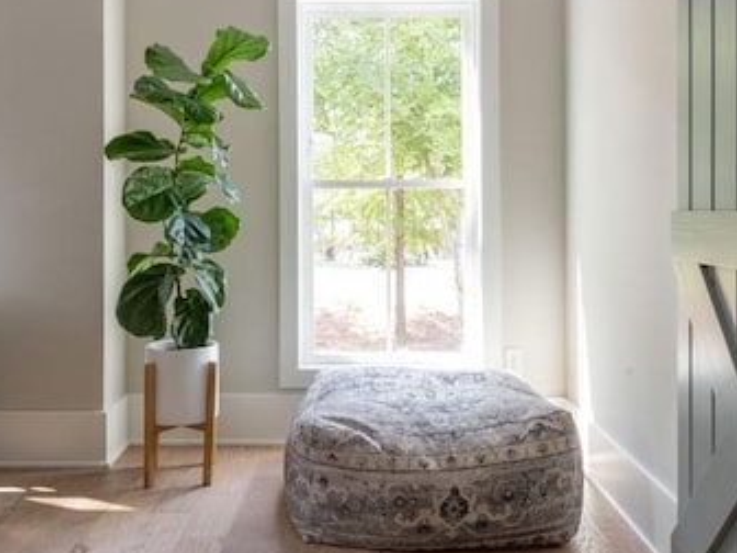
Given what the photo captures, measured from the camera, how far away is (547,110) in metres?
3.94

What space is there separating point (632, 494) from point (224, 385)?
195 cm

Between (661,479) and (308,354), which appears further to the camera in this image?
(308,354)

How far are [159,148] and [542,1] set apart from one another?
76.0 inches

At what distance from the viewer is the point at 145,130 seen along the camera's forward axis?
3809 millimetres

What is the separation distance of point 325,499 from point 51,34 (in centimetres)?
234

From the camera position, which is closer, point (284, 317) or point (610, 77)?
point (610, 77)

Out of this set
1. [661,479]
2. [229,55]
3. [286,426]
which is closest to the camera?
[661,479]

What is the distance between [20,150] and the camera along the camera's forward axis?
11.9ft

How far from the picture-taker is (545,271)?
3993mm

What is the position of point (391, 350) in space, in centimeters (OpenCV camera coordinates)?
(11, 36, 413)

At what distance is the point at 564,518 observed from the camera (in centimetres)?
275

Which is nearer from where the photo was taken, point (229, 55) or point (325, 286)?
point (229, 55)

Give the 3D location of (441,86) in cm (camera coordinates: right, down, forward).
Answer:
(36, -93, 405)

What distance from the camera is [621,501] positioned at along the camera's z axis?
3070 millimetres

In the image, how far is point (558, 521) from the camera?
2740 mm

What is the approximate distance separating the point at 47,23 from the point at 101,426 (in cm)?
178

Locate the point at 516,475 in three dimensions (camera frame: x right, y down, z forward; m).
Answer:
(0.47, 0.63, 2.70)

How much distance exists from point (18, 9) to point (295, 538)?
2.53m

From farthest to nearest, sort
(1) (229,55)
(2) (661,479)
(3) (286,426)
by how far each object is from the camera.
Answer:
(3) (286,426) → (1) (229,55) → (2) (661,479)

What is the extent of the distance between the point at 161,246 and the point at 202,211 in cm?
47

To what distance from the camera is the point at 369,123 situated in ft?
13.4

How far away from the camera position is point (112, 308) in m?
3.78
